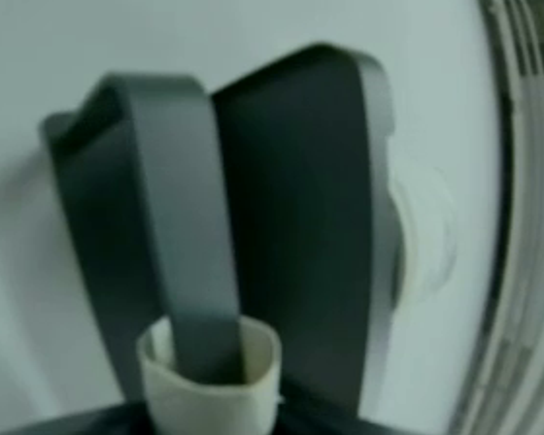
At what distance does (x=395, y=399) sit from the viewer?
47.8 cm

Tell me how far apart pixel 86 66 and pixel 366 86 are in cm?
11.3

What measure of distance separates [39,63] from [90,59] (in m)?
0.022

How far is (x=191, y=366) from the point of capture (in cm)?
6.8

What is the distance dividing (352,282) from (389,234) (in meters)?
0.020

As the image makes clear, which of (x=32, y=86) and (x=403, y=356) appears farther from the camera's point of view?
(x=403, y=356)

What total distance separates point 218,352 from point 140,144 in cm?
5.6

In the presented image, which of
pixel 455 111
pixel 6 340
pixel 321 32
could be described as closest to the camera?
pixel 6 340

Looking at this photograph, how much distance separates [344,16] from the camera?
0.252 metres

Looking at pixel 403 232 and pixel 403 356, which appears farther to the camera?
pixel 403 356

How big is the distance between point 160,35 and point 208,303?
13.7cm

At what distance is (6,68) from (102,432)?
0.449ft

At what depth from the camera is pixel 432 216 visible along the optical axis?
126mm

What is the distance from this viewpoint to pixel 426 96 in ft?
1.350

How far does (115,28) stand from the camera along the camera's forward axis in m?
0.116

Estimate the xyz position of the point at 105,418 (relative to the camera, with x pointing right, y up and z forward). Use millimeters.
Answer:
(-42, -52, 57)

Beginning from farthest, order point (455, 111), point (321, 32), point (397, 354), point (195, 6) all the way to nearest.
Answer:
point (455, 111) > point (397, 354) > point (321, 32) > point (195, 6)

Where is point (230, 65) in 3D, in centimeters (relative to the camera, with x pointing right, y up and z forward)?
(-2.2, 8.9, 16.4)

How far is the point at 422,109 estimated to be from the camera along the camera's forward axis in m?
0.399

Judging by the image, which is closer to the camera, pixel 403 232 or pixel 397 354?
pixel 403 232

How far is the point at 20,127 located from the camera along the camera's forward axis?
3.61 inches

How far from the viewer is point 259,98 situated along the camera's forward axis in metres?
0.109

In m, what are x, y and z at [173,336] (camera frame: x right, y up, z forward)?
(-0.024, -0.030, 0.066)
